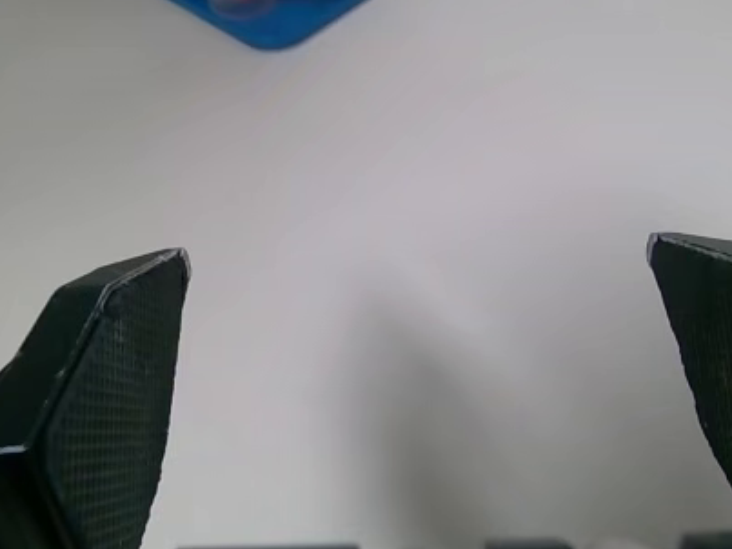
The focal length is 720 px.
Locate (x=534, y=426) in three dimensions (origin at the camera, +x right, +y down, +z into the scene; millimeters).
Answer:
(39, 35, 168)

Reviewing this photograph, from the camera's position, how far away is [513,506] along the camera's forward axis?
0.158 meters

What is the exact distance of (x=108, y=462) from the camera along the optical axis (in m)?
0.071

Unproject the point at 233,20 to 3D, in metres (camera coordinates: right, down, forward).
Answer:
(-0.050, -0.096, 0.269)

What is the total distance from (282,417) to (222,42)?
0.158 metres

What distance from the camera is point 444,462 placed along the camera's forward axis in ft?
0.545

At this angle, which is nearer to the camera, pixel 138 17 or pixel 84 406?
pixel 84 406

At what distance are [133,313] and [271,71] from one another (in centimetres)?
19.1

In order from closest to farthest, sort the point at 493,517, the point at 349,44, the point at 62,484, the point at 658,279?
the point at 62,484, the point at 658,279, the point at 493,517, the point at 349,44

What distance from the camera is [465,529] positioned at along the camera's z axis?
15.7cm

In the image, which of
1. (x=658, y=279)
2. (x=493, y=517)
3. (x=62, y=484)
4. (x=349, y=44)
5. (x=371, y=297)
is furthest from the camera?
(x=349, y=44)

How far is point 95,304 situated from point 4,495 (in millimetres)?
22

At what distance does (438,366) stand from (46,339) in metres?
0.122

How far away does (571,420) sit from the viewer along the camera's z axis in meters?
0.166

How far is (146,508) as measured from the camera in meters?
0.080

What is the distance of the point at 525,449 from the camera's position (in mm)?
165

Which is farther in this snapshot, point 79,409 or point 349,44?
point 349,44

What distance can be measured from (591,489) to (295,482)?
6.6 centimetres

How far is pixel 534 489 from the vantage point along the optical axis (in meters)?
0.159

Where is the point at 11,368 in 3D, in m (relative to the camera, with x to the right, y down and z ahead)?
(-0.034, 0.009, 0.068)

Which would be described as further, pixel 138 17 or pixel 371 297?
pixel 138 17

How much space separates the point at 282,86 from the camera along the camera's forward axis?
25.1 centimetres
